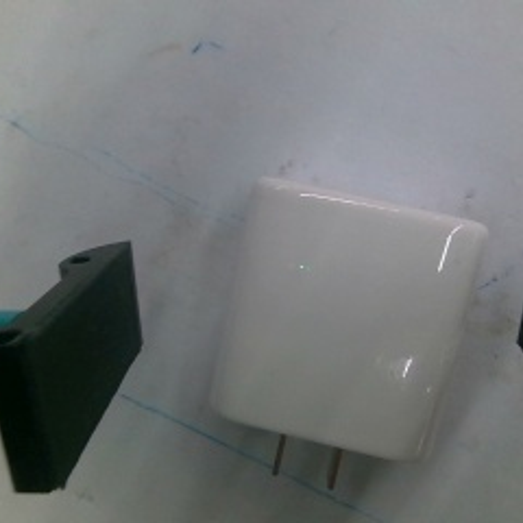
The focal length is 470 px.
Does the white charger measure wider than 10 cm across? no
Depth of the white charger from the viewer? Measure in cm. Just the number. 9.2
